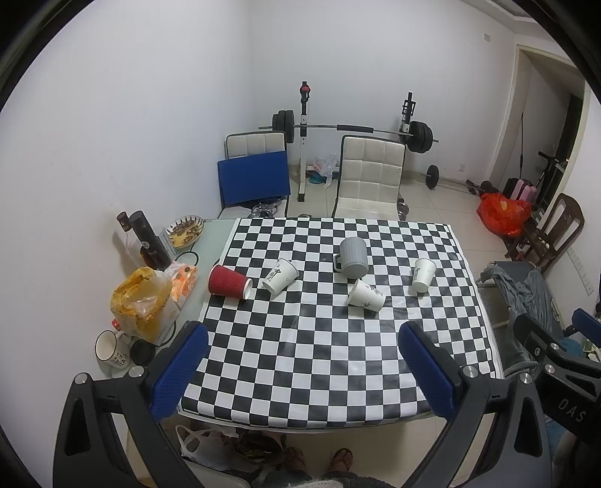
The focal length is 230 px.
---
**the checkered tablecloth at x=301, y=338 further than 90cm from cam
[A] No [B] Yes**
A

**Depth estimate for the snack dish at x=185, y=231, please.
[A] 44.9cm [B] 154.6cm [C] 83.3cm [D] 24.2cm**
C

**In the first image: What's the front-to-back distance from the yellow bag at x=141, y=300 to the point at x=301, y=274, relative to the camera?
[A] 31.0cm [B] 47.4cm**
A

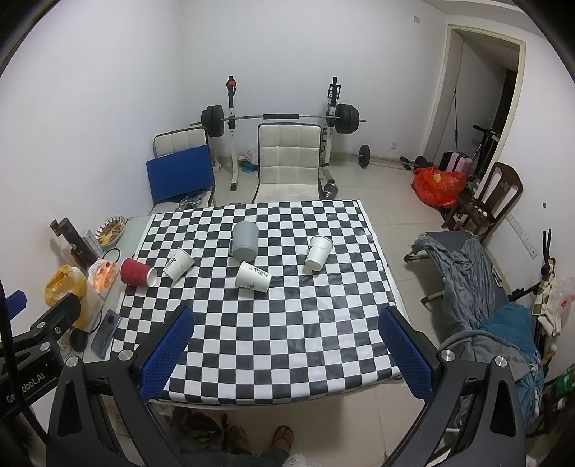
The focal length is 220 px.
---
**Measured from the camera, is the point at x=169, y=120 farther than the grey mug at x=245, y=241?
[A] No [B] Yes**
B

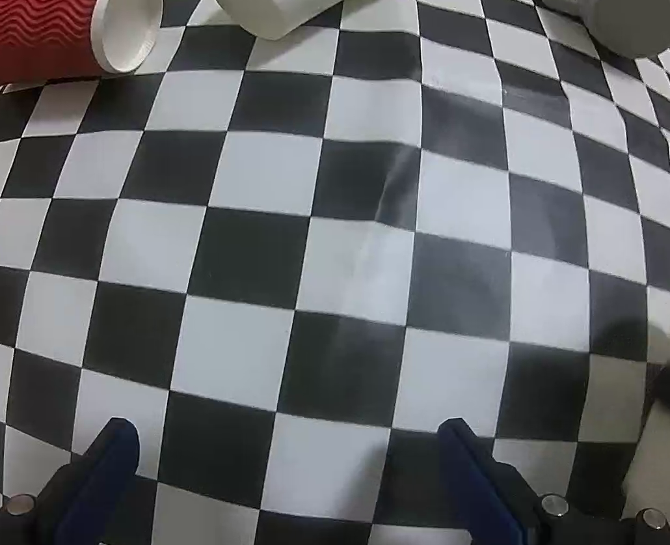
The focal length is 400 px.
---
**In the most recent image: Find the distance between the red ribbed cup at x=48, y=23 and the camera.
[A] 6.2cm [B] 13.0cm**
B

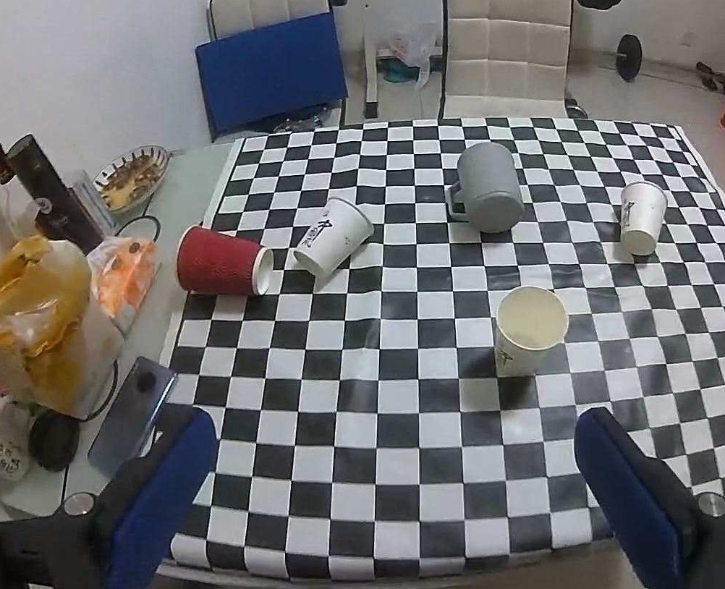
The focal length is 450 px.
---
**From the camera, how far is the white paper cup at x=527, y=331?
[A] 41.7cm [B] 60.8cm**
A

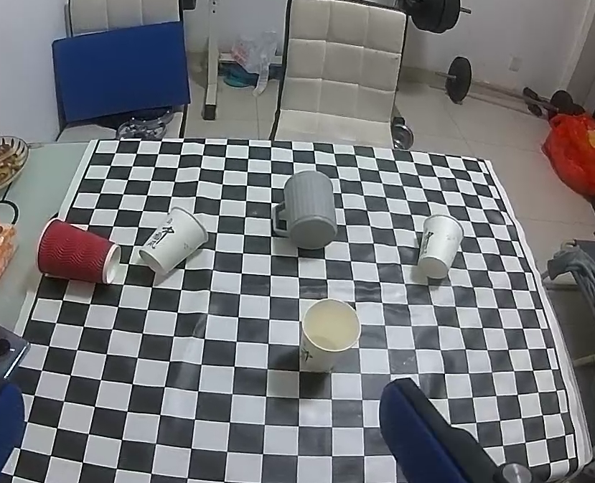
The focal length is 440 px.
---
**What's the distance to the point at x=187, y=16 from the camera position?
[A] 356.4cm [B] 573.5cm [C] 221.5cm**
C

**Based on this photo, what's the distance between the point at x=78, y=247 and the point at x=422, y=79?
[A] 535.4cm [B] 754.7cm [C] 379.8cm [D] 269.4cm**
D

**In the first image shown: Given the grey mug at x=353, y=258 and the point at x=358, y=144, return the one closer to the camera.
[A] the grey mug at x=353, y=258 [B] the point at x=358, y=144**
A

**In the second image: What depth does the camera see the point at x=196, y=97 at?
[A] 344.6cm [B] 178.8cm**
B

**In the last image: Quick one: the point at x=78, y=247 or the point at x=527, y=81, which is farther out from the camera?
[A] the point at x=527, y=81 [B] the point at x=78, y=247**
A

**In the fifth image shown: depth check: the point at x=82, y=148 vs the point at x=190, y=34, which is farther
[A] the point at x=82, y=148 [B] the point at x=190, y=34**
B

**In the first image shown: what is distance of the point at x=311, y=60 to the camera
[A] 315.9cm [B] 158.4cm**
B

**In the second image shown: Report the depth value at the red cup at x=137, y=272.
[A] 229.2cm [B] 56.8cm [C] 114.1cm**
B

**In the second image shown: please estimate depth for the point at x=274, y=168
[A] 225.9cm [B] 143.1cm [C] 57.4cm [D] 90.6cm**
B

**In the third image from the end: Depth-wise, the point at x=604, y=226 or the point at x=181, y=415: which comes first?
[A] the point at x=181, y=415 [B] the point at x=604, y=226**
A

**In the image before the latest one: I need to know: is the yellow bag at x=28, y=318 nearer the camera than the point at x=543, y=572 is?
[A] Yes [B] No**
A

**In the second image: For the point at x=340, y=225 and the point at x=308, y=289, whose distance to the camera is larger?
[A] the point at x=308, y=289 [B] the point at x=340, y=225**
B

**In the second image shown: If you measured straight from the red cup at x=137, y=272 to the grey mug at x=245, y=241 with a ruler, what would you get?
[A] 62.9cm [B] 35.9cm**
B

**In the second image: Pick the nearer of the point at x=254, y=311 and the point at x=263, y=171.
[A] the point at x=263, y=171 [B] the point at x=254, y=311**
B

